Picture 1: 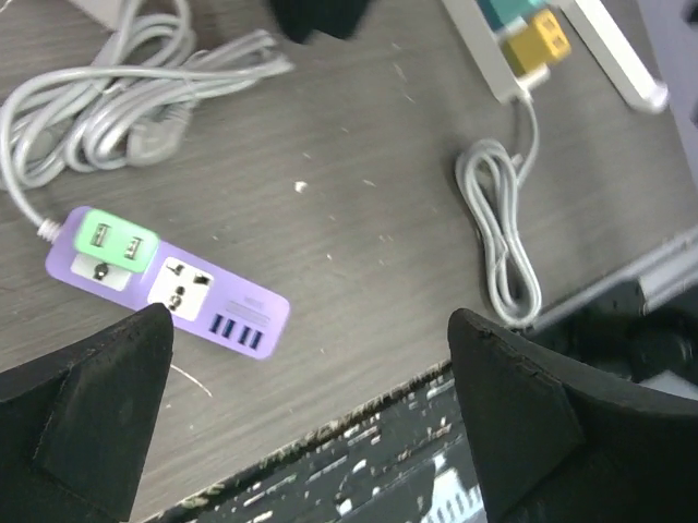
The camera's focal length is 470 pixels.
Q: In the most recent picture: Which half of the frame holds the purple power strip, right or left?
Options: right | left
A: left
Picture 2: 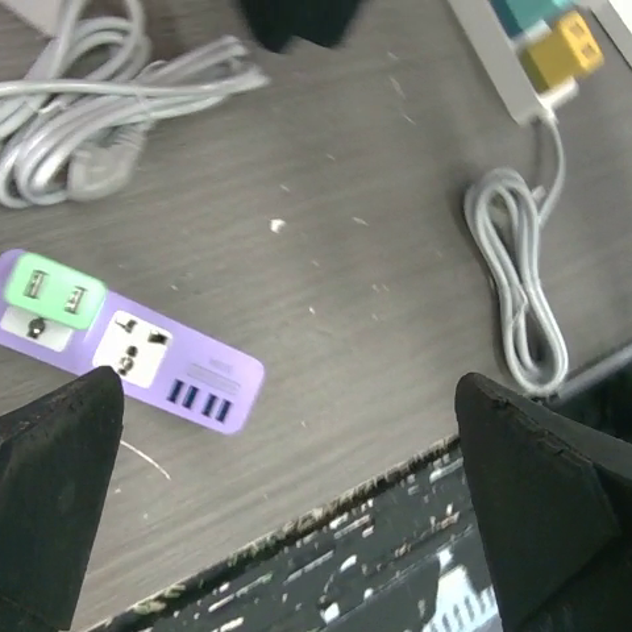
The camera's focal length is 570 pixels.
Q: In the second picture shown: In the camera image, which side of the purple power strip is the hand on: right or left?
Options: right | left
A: right
